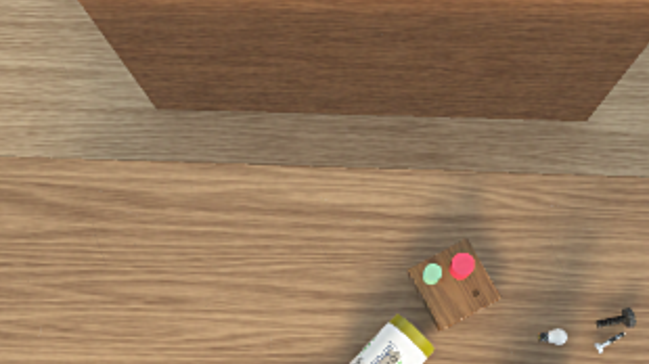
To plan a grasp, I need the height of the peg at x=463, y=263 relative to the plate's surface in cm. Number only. 3.3
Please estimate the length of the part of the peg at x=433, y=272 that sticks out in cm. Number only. 2.8
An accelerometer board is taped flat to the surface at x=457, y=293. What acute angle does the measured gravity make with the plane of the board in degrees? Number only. 90
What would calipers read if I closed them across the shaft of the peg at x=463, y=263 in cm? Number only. 2.7
